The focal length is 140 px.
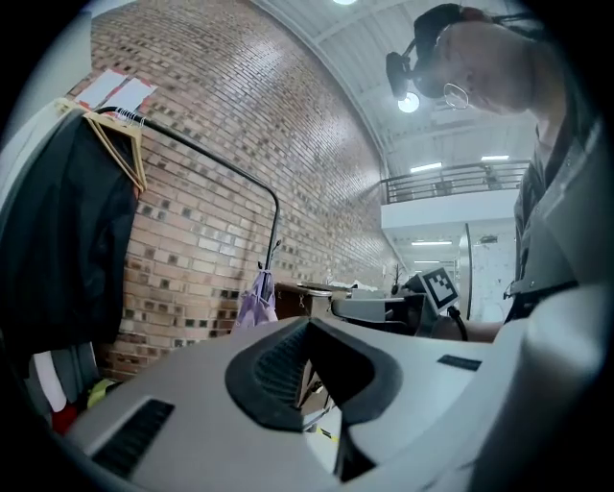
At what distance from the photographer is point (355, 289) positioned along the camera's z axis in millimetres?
904

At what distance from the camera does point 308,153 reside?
52.39 inches

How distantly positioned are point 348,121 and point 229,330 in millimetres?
3624

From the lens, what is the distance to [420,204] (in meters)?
2.978

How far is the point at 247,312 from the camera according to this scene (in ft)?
2.019

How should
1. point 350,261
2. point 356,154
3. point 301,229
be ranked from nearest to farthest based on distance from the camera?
point 301,229 → point 350,261 → point 356,154

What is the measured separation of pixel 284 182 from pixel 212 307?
100.0cm

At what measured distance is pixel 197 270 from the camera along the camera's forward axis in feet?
2.075

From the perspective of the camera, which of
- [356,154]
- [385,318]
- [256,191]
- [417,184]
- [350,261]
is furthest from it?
[417,184]

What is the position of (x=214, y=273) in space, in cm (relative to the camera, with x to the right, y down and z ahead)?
(-50.9, 15.0, 70.1)

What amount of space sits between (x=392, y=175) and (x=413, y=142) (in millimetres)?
1404

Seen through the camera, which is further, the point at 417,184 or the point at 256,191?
the point at 417,184

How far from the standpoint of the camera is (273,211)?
3.326 feet

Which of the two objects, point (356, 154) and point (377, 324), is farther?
point (356, 154)

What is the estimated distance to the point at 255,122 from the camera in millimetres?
868

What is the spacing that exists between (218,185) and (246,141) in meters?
0.399

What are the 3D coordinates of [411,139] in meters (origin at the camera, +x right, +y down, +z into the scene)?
(3.460, -3.566, 3.615)

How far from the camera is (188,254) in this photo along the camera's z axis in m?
0.604

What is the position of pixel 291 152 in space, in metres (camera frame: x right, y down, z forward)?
(-0.150, -0.828, 1.150)

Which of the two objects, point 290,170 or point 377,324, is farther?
point 290,170

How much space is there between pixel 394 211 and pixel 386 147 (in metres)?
2.702

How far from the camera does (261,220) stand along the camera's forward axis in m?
0.936

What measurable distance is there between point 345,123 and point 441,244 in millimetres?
4691
